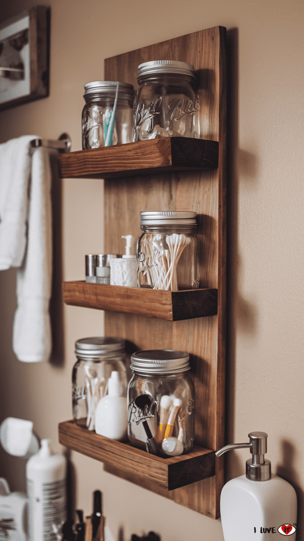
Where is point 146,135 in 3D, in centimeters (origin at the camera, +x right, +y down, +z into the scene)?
(-1, -22, 85)

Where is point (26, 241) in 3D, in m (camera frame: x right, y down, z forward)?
(-0.31, -0.07, 1.29)

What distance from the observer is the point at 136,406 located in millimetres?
885

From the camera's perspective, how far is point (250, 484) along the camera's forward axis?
0.76m

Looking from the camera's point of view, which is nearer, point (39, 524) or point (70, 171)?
point (70, 171)

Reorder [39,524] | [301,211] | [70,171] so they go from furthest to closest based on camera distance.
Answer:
[39,524] → [70,171] → [301,211]

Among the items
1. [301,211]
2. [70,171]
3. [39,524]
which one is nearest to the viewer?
[301,211]

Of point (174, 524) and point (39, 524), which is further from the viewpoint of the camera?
point (39, 524)

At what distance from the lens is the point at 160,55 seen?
0.95m

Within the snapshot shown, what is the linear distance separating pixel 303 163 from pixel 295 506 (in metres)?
0.51

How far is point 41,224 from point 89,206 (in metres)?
0.14

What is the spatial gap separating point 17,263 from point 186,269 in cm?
55

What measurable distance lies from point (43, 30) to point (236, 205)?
776 mm

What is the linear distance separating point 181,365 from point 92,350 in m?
0.22

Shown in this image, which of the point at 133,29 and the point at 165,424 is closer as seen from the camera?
the point at 165,424

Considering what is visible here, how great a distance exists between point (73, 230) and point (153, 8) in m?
0.52

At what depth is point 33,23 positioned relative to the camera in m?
1.29

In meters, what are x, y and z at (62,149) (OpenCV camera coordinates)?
(-0.22, -0.30, 1.28)

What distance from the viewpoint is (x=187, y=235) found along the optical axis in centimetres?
86

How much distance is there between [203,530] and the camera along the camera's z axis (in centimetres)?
94

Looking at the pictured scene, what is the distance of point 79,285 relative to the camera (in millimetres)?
993

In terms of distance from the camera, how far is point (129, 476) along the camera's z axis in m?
1.07

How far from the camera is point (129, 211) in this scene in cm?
105
